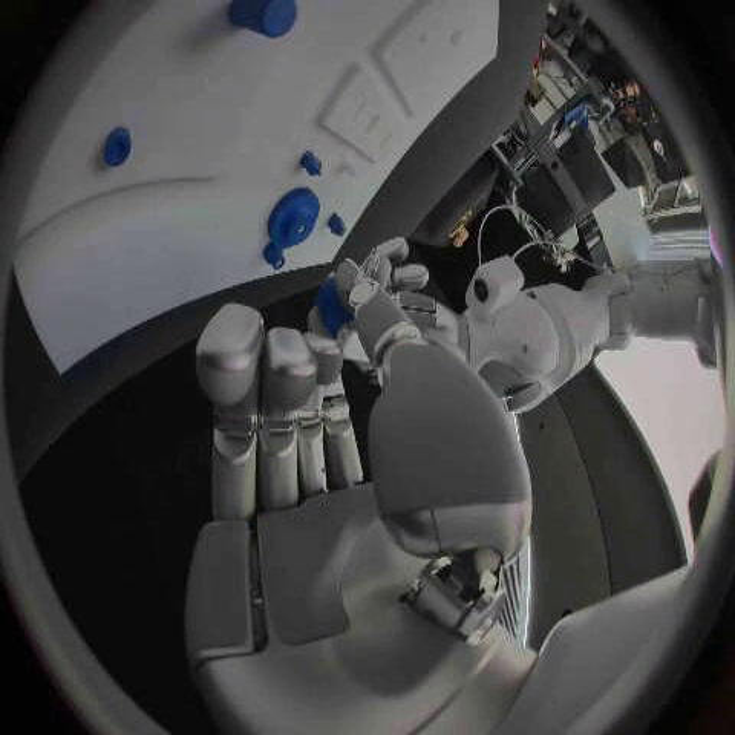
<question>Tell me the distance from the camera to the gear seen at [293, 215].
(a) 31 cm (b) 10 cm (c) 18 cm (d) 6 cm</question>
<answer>c</answer>
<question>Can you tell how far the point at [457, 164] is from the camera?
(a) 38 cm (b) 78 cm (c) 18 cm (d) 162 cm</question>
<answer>a</answer>
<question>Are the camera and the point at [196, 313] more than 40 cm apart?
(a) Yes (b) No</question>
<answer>b</answer>
